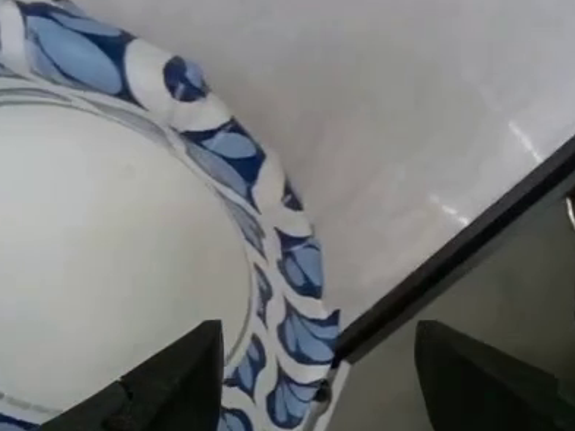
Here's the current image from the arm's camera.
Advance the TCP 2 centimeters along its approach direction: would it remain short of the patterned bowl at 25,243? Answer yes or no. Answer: Yes
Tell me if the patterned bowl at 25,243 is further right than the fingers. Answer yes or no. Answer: No
